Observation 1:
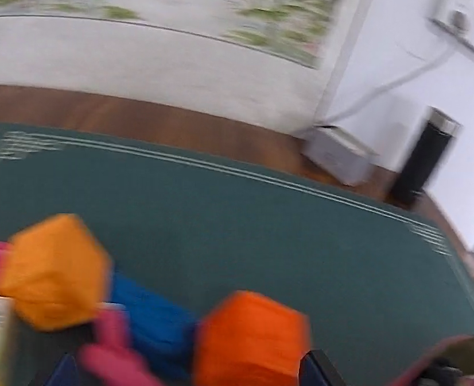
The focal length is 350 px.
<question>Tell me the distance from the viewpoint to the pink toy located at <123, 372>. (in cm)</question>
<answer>Roughly 16.7 centimeters from the viewpoint.</answer>
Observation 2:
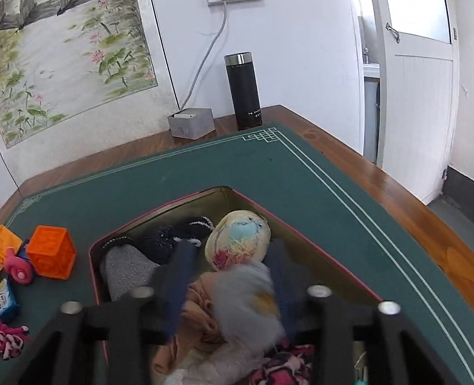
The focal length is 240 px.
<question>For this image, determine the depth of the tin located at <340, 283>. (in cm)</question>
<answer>I'd say 16.4 centimeters.</answer>
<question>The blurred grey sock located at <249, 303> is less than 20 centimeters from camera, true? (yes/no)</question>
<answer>yes</answer>
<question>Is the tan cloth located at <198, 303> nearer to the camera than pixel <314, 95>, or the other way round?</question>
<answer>Should be the tan cloth located at <198, 303>.</answer>
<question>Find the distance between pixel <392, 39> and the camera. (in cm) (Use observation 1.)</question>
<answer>The camera is 61.3 centimeters from pixel <392, 39>.</answer>
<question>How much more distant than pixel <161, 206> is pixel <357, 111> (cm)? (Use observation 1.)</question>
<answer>Pixel <357, 111> is 31.7 centimeters farther back.</answer>
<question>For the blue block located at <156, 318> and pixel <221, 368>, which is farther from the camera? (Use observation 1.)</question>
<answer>My answer is the blue block located at <156, 318>.</answer>
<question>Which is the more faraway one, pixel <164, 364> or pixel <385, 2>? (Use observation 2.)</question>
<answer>That would be pixel <385, 2>.</answer>
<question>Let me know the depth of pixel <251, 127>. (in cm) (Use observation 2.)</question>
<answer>Depth: 61.6 centimeters.</answer>
